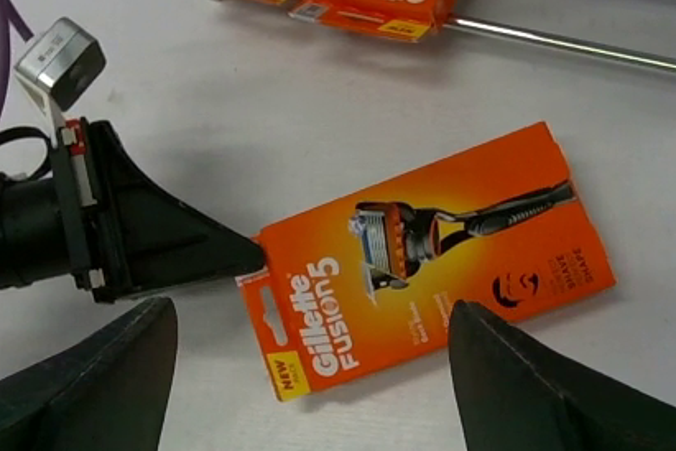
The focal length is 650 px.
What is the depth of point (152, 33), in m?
0.55
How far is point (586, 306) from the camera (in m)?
0.37
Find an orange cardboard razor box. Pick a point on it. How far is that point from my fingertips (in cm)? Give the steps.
Where the fingertips would meet: pixel (299, 303), depth: about 14.9 cm
Orange cardboard razor box: pixel (365, 277), depth: about 36.9 cm
Forward = object depth - fingertip depth = 36.9 - 14.9 = 22.0 cm
Right of the fingertips: about 3.3 cm
Down from the fingertips: about 1.3 cm
Total distance = sqrt(forward^2 + right^2 + down^2) = sqrt(22.0^2 + 3.3^2 + 1.3^2) = 22.3 cm
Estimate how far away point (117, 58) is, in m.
0.56
